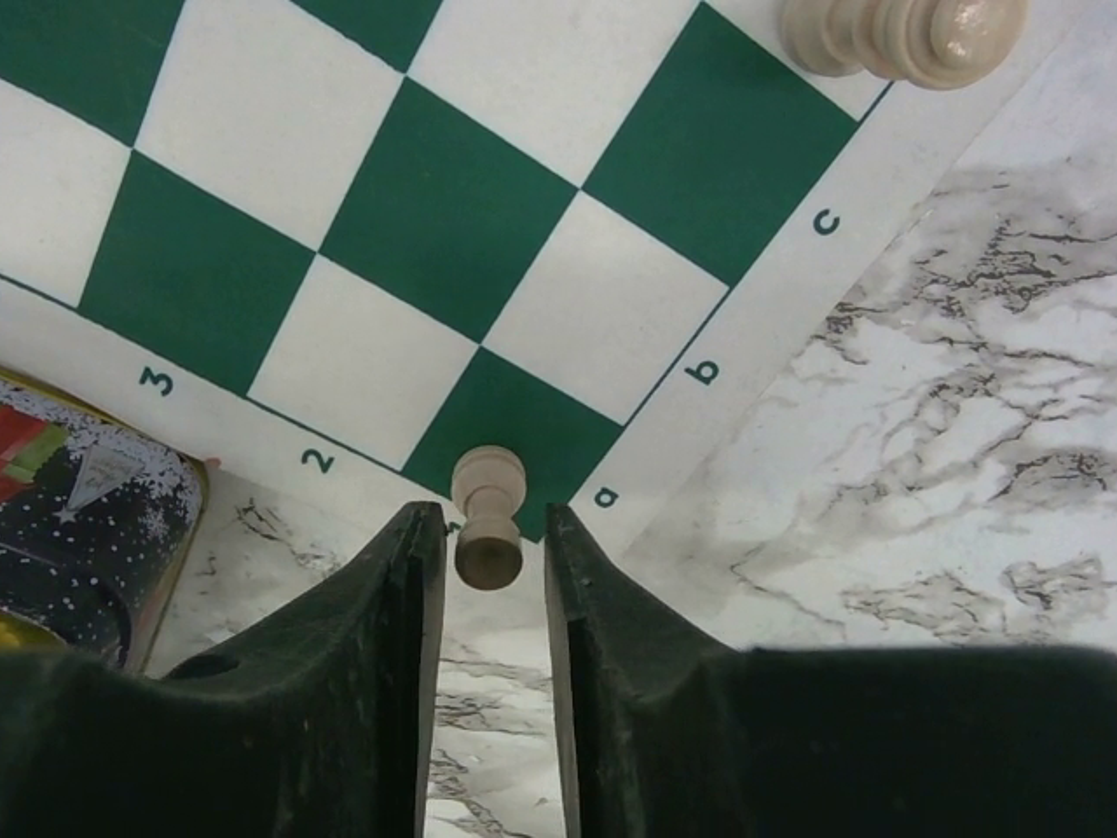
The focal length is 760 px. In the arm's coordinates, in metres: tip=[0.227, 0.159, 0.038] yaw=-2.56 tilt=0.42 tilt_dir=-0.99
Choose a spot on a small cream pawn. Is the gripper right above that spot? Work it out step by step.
Small cream pawn: at (486, 472)
Where the gripper would land: (492, 519)
Error right in the image: about -0.002 m
Error up in the image: about 0.001 m
Image right, in the arm's axes = (cos(yaw), sin(yaw)) = (cos(-2.56), sin(-2.56)) = (-0.836, -0.549)
Image up, in the arm's axes = (-sin(yaw), cos(yaw)) = (0.549, -0.836)
Move = error right * image right + error up * image up = -0.002 * (-0.836, -0.549) + 0.001 * (0.549, -0.836) = (0.002, 0.000) m
Target = tip + move = (0.227, 0.159) + (0.002, 0.000) = (0.229, 0.159) m
Length of the move = sqrt(0.002^2 + 0.000^2) = 0.002 m
Lined up (within 0.02 m)? 0.002 < 0.02, so yes
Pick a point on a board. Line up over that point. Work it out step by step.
Board: at (374, 236)
Where the gripper would land: (492, 519)
Error right in the image: about -0.022 m
Error up in the image: about 0.050 m
Image right, in the arm's axes = (cos(yaw), sin(yaw)) = (cos(-2.56), sin(-2.56)) = (-0.836, -0.549)
Image up, in the arm's axes = (-sin(yaw), cos(yaw)) = (0.549, -0.836)
Move = error right * image right + error up * image up = -0.022 * (-0.836, -0.549) + 0.050 * (0.549, -0.836) = (0.046, -0.030) m
Target = tip + move = (0.227, 0.159) + (0.046, -0.030) = (0.273, 0.129) m
Length of the move = sqrt(0.046^2 + (-0.030)^2) = 0.055 m
Already lined up (within 0.02 m)? 0.055 >= 0.02, so no
